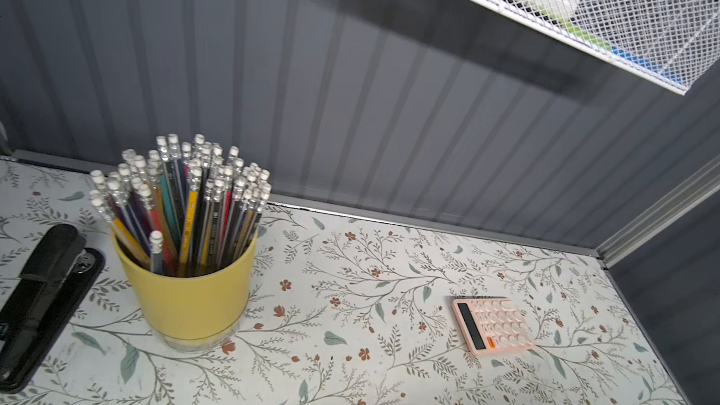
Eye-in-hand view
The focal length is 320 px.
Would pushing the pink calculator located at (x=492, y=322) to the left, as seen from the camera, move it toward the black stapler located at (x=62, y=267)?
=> yes
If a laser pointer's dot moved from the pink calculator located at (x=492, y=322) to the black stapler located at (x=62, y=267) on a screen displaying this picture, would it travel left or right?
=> left
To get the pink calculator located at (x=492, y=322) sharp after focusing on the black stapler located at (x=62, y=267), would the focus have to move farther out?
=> yes
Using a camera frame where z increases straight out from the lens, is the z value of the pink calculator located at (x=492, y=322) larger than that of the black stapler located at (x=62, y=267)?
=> yes
